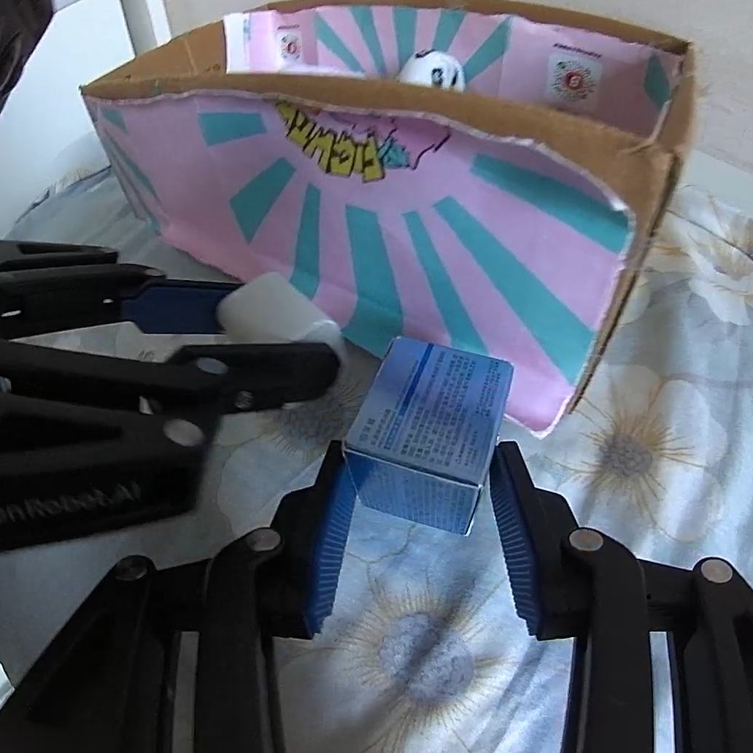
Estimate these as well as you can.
In this gripper camera view, is the blue carton near column 427, row 441 narrow enough to fit between fingers that open to 0.01 m?
Answer:
No.
Toward which side of the image, left or right, must the cardboard box near column 565, row 124 move to be horizontally centred?
Answer:
Left.
If the robot picked up the cardboard box near column 565, row 124 and carried it to the white cylinder, would that object end up farther from the camera or closer to it than where it started?
Answer:
Farther.
Would a person carrying the white cylinder over to the cardboard box near column 565, row 124 have to move it toward the right or the left side of the photo?
Answer:
Right.
The cardboard box near column 565, row 124 is where the blue carton near column 427, row 441 has to end up. Which way does it move, left or right?
Answer:
Right.
With respect to the picture, does the cardboard box near column 565, row 124 head down or up to reach the white cylinder?
Answer:
Down.
The white cylinder won't move. To reach it, does the blue carton near column 427, row 441 go up or down in the image?
Answer:
Up.
